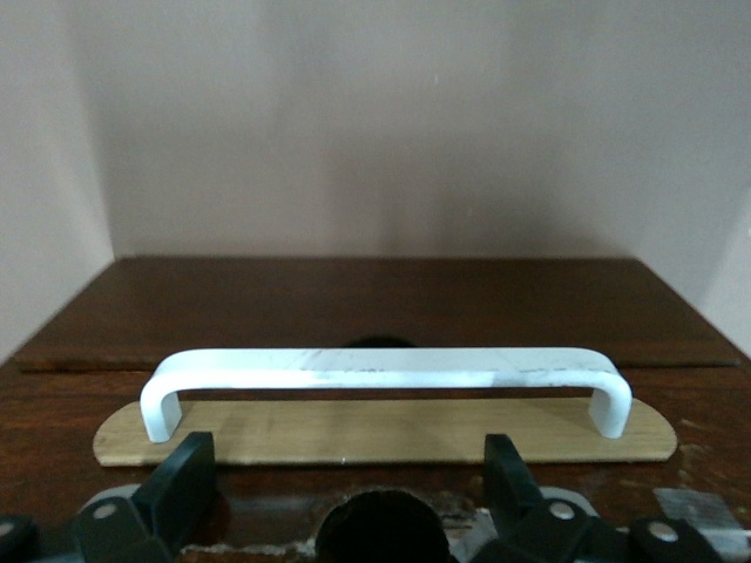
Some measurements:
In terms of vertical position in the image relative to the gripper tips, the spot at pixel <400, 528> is further down.
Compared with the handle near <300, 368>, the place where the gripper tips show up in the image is lower.
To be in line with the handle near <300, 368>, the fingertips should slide 1.5 cm to the left.
